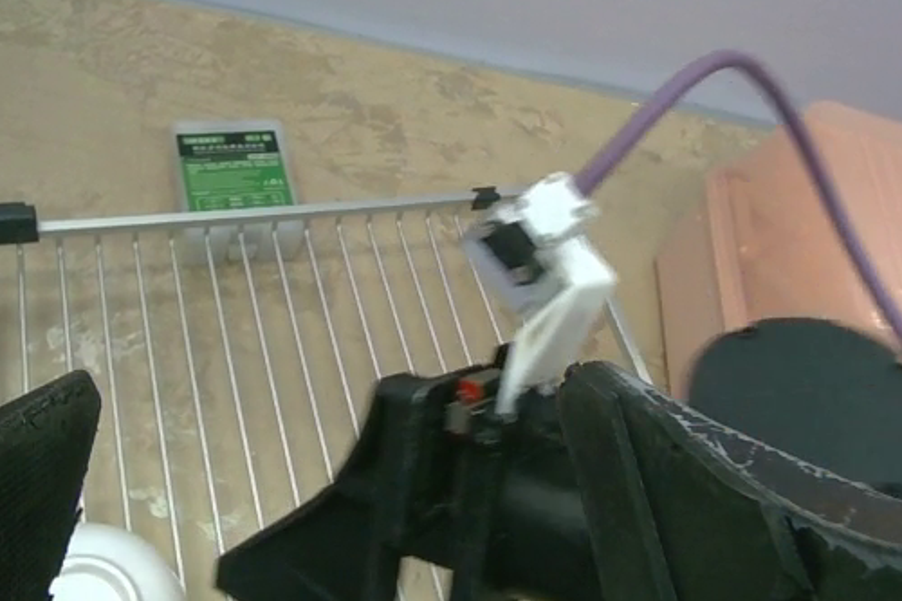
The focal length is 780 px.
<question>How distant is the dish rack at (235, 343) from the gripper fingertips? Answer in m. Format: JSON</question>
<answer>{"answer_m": 0.41}</answer>
